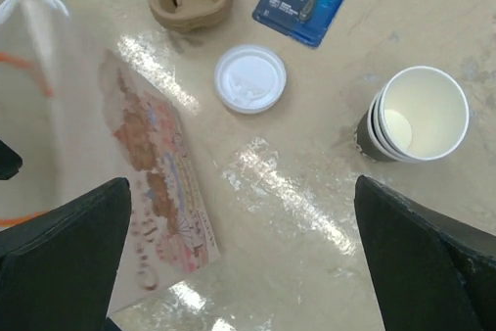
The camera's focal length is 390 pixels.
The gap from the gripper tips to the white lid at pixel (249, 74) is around 14.8 in.
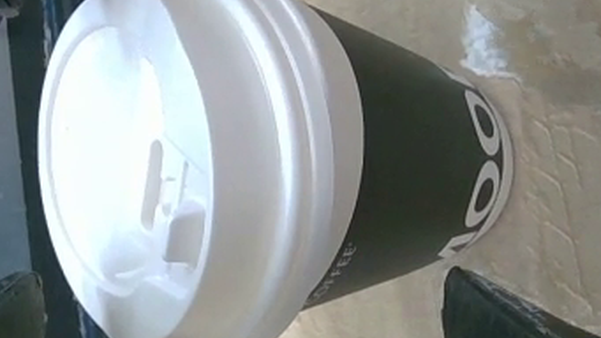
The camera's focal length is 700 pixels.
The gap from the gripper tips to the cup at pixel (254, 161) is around 1.4 in.
